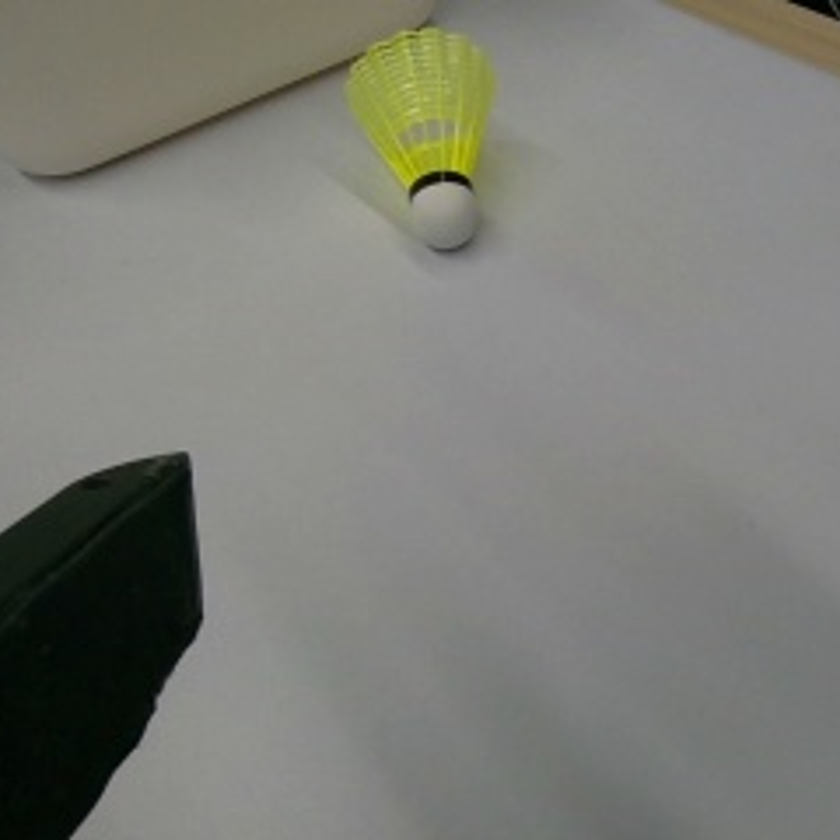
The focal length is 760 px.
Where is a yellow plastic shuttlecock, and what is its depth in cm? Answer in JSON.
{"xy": [425, 85], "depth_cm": 30.0}
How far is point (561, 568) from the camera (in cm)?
21.8
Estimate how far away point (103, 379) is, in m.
0.274
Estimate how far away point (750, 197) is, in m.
0.321
